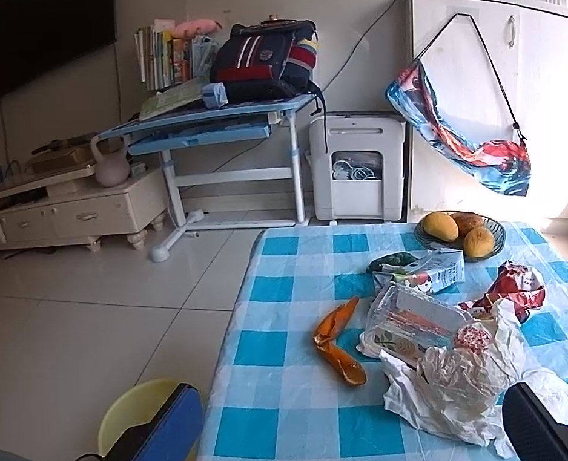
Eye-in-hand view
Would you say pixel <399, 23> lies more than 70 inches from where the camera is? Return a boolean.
false

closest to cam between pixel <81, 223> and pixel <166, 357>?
pixel <166, 357>

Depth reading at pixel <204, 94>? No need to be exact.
45 inches

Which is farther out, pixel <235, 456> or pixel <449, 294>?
pixel <449, 294>

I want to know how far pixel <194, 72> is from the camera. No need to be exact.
58 inches

